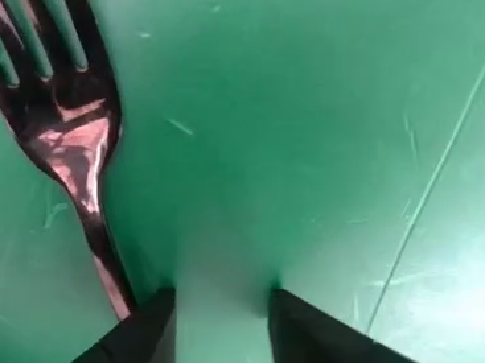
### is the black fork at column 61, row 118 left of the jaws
yep

